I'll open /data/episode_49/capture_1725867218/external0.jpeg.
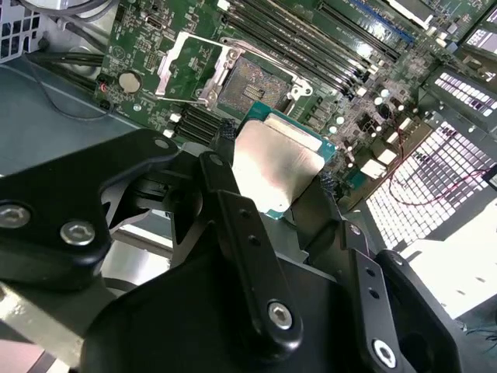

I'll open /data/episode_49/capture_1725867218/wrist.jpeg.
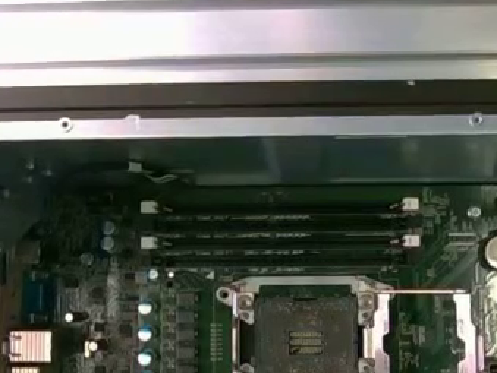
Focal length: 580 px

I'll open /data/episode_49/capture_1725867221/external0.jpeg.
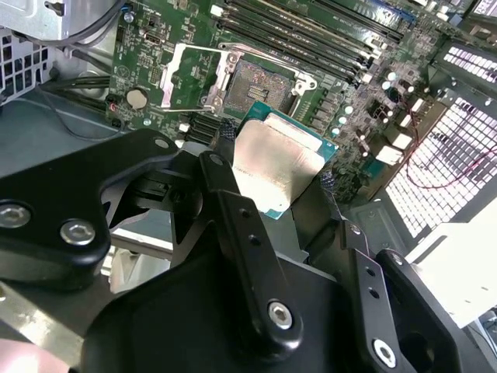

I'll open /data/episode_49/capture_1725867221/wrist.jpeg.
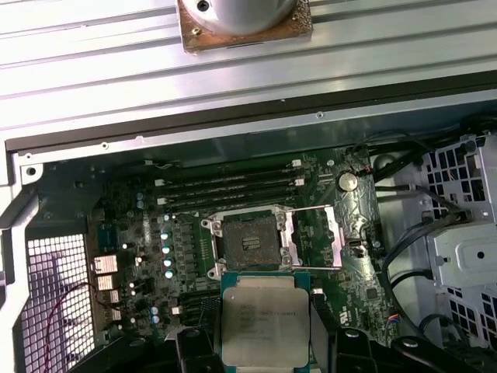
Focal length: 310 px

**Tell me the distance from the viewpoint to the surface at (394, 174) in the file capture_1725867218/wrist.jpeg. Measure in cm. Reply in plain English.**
About 31.3 cm from the camera.

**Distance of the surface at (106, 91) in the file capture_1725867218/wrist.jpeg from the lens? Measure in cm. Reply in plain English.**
Close to 20.3 cm.

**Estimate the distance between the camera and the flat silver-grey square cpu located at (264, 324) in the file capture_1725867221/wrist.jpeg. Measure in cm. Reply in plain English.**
Its depth is about 15.4 cm.

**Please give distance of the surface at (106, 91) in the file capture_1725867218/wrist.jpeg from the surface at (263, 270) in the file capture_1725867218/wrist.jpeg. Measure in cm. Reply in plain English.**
Close to 16.4 cm.

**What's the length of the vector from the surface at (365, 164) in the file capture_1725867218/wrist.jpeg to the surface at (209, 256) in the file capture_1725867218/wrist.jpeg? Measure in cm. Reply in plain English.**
Straight line: 10.8 cm.

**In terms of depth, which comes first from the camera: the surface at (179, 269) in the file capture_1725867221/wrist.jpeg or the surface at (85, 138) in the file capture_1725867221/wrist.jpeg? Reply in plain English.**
The surface at (85, 138) in the file capture_1725867221/wrist.jpeg is nearer the lens.

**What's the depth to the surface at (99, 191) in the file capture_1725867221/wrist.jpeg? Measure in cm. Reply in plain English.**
I'd estimate 29.7 cm.

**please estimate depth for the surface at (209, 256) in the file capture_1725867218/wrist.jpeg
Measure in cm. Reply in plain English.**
About 33.9 cm from the camera.

